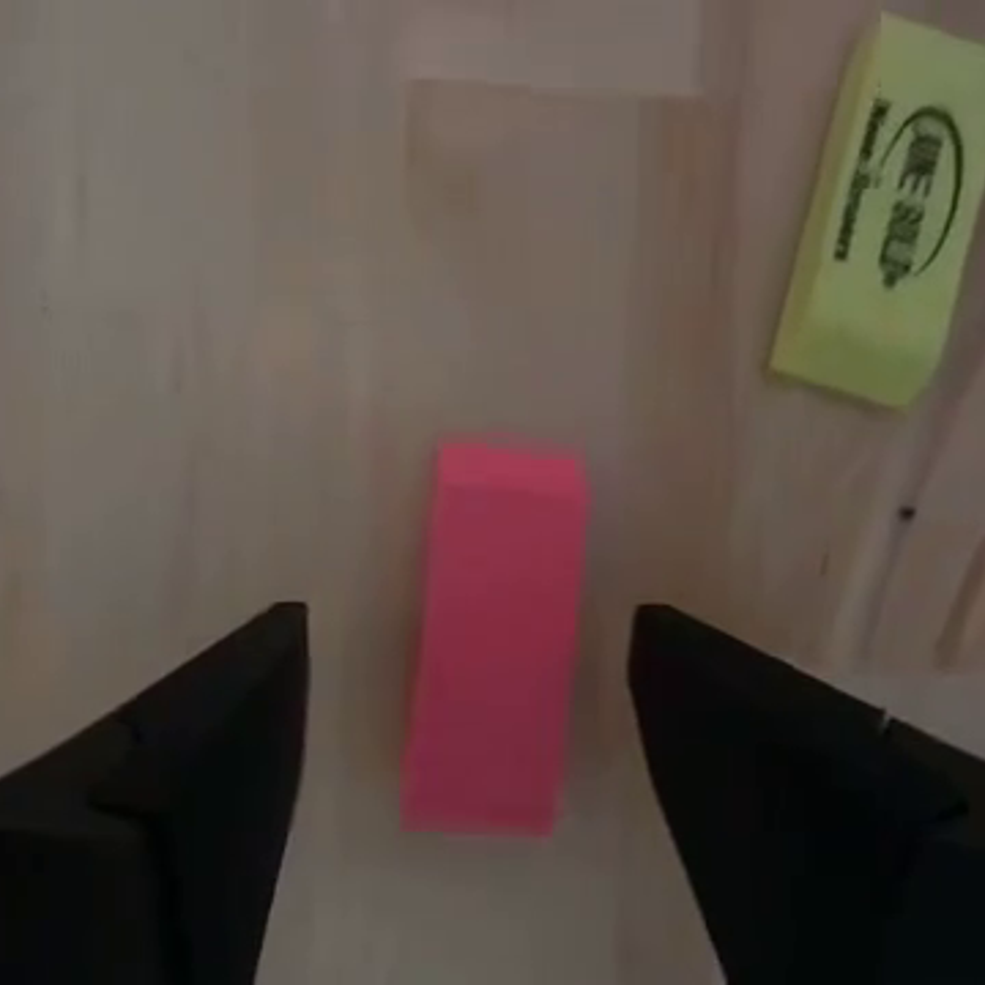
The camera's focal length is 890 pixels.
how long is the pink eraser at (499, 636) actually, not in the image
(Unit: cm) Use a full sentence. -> The span of the pink eraser at (499, 636) along its longest direction is 4.9 cm.
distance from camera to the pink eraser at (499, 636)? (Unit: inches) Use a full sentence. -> Looking through the camera, the pink eraser at (499, 636) is about 4.4 in away.
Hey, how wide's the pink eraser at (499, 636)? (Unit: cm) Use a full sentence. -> Measured across, the pink eraser at (499, 636) comes to 2.0 cm.
